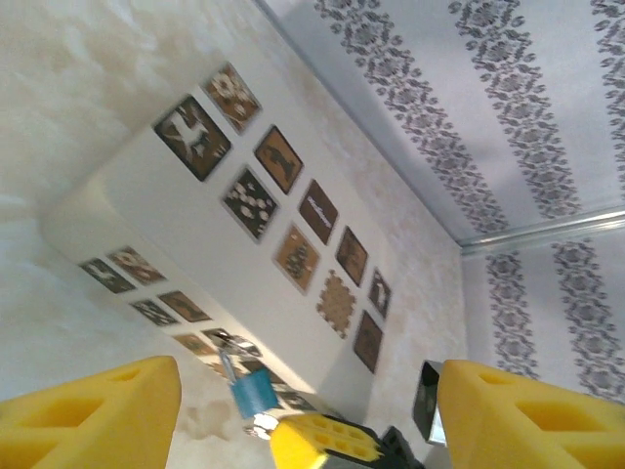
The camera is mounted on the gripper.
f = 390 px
Could you estimate how far point column 225, row 133 is from the camera, in metres?
Answer:
0.23
please estimate depth for point column 229, row 167
Give it in metres.
Answer:
0.23
checking depth order, point column 139, row 272 or point column 451, row 252 nearer the camera?
Answer:
point column 139, row 272
